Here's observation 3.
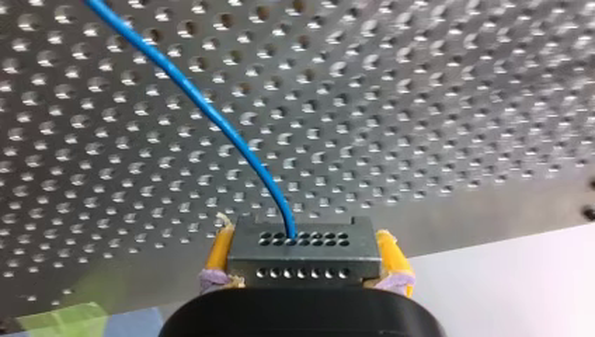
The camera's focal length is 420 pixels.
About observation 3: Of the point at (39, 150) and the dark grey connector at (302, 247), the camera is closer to the dark grey connector at (302, 247).
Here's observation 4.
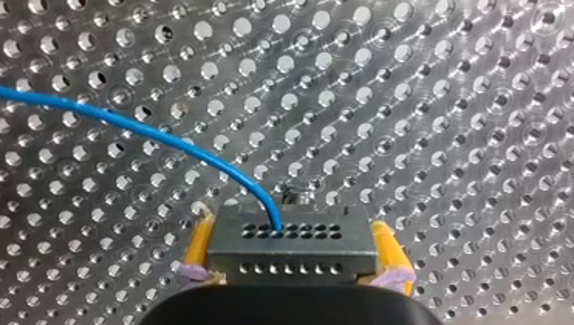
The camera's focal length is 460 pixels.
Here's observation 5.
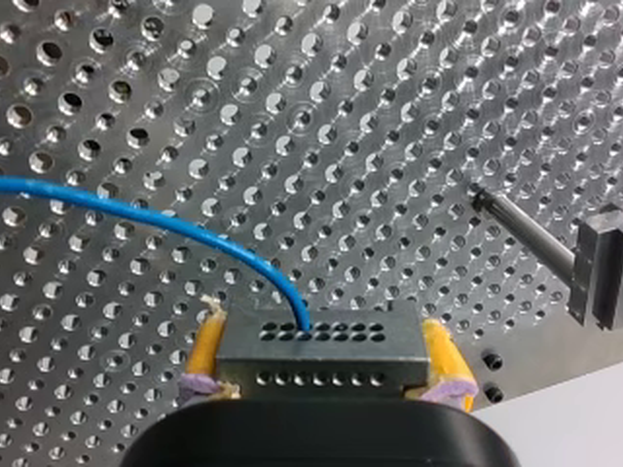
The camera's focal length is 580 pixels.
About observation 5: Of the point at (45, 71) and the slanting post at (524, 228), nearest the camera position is the point at (45, 71).
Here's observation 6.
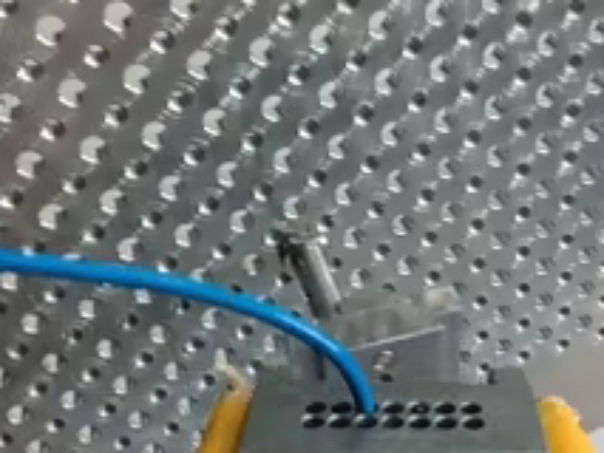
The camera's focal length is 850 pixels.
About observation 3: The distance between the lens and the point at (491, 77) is 26.7cm.
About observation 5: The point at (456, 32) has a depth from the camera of 25.9cm.
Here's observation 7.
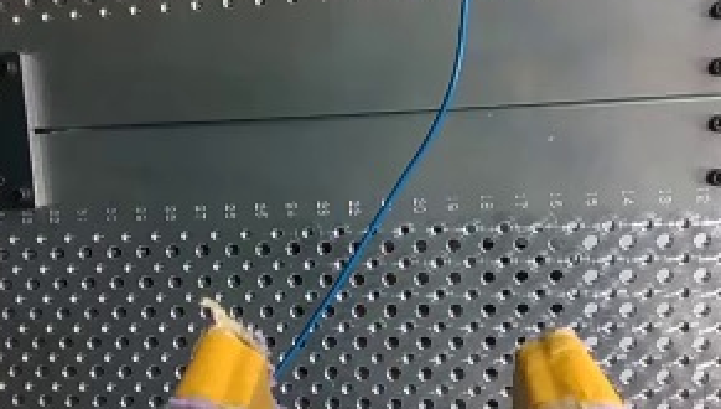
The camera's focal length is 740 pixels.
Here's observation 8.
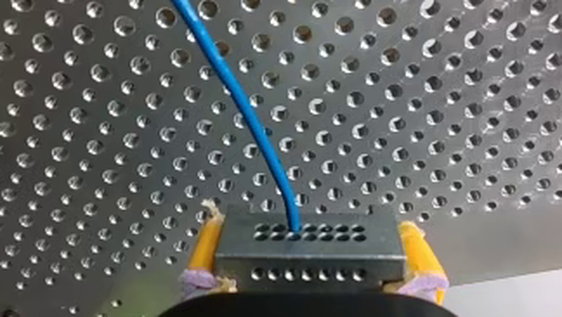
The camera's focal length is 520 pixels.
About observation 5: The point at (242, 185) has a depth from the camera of 27.1cm.
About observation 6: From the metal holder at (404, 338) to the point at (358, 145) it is 11.6cm.
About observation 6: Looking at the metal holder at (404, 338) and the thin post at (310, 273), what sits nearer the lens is the metal holder.
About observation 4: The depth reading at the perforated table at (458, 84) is 24.4cm.
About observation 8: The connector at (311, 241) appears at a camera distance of 11.5cm.
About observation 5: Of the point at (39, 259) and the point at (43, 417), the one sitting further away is the point at (43, 417).
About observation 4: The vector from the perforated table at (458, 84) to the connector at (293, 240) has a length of 16.0cm.
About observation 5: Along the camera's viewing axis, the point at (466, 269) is 32.8cm out.
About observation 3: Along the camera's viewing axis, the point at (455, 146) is 29.5cm out.
